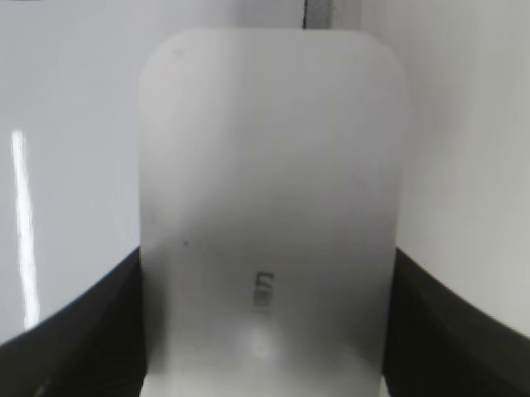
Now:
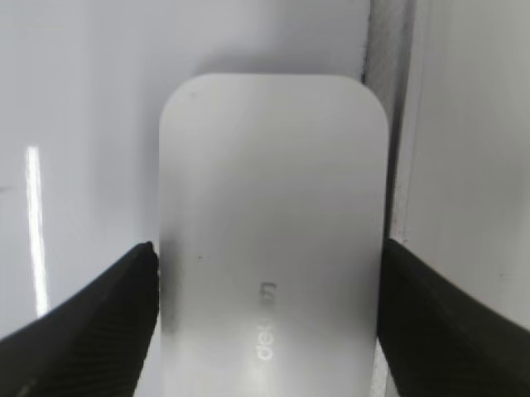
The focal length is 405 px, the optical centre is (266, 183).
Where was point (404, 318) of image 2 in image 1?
on the gripper
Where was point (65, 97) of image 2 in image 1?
out of view
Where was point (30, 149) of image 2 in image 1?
out of view
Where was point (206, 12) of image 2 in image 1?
out of view
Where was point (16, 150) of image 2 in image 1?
out of view
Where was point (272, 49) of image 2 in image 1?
out of view
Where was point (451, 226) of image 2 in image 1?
[385, 33]
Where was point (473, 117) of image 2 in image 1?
out of view
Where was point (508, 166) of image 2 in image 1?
out of view
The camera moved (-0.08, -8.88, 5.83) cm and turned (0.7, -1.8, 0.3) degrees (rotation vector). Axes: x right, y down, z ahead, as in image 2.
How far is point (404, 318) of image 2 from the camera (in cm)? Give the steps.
Match in image 1: it moves with the camera, so can't triangulate
Estimated depth ≈ 9.8 cm
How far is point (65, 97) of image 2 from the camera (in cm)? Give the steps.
Match in image 1: out of view, so can't triangulate
Estimated depth ≈ 14.3 cm
